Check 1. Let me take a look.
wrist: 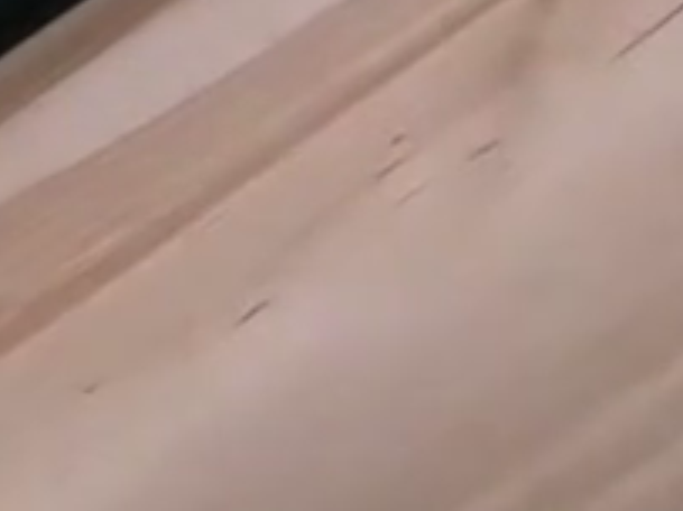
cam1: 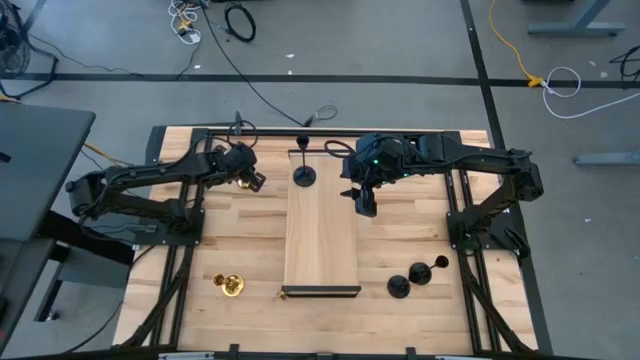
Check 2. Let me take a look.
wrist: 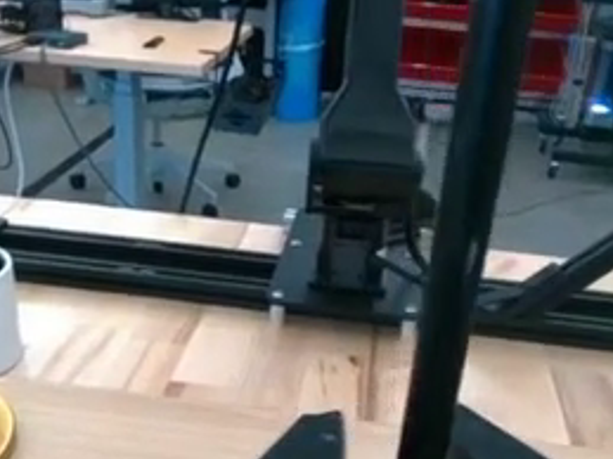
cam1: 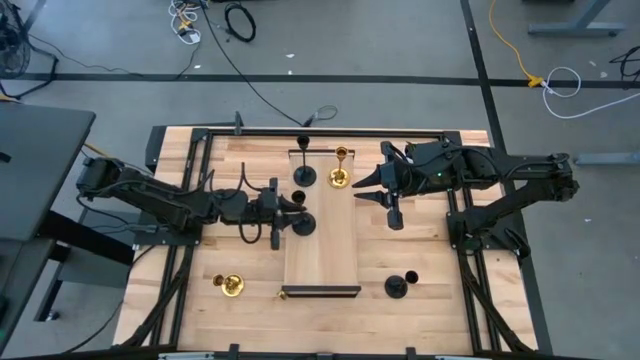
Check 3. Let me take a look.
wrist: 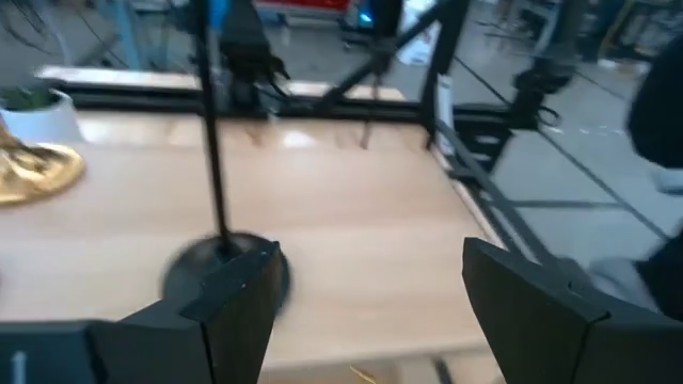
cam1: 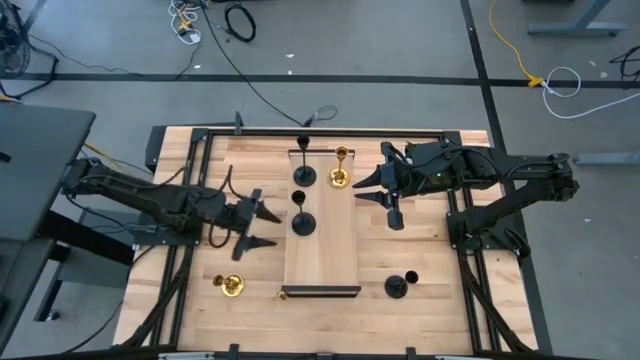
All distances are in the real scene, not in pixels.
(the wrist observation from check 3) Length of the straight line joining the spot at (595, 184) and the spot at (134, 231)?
2.750 meters.
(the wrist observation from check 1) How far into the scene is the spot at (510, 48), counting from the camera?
0.244 meters.
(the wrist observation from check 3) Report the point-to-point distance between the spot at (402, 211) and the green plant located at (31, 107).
0.494 meters.
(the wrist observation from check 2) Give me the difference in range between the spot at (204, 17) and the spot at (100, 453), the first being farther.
2.286 meters.
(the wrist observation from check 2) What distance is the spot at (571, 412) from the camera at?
0.528 meters.
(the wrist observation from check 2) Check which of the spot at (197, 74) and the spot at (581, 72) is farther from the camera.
The spot at (581, 72).
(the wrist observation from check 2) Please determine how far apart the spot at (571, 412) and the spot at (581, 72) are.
3.807 meters.
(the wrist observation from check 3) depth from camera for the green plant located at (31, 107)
0.439 meters.
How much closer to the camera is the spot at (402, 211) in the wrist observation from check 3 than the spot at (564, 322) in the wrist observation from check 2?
0.351 meters.
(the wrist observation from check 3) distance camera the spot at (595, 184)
2.287 meters.
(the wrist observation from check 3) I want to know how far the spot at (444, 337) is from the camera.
0.190 meters.
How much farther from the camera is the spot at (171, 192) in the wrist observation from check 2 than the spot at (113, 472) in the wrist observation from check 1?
2.946 meters.
